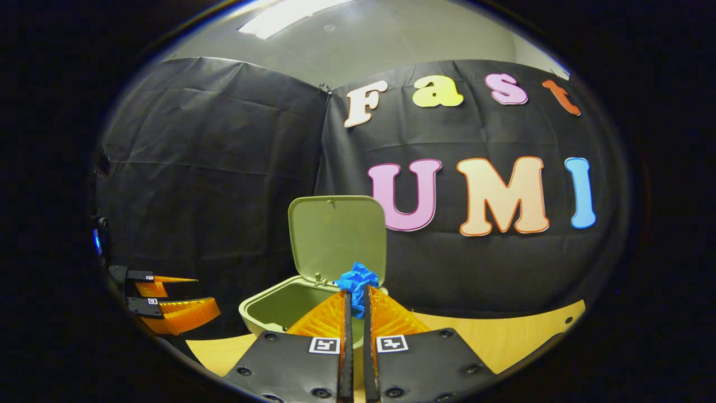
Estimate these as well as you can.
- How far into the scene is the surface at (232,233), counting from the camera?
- 73.6 cm
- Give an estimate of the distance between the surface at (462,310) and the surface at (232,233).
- 104.7 cm
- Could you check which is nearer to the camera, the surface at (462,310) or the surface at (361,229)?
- the surface at (361,229)
